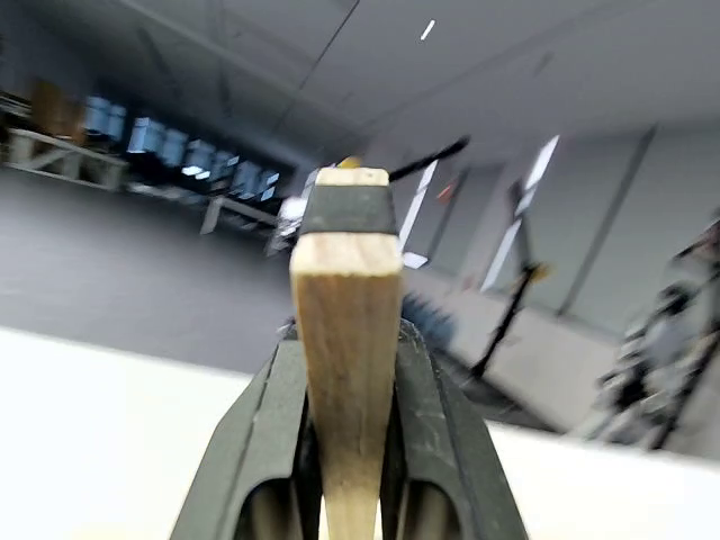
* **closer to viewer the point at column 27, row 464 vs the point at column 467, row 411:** The point at column 467, row 411
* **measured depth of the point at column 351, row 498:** 3 inches
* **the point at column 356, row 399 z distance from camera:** 2 inches
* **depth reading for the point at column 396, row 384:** 3 inches
